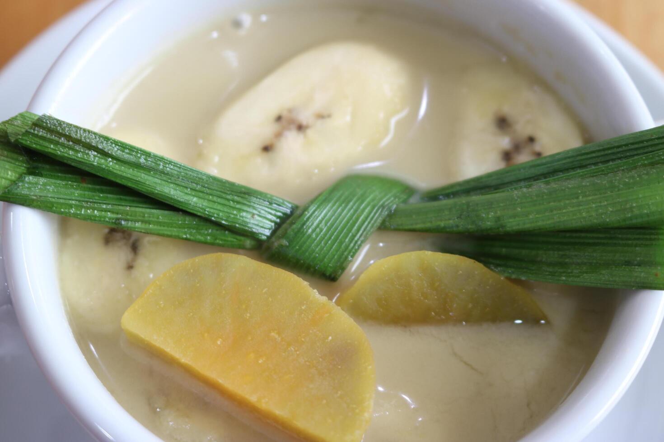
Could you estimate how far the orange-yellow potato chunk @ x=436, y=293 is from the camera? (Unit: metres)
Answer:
0.162 m.
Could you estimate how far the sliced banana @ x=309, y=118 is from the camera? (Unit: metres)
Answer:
0.184 m.
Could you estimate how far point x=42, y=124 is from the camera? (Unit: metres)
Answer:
0.160 m.
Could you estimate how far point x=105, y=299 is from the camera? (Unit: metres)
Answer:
0.168 m.
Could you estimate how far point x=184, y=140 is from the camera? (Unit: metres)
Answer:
0.186 m.
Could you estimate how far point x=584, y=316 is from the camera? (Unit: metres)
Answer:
0.166 m.
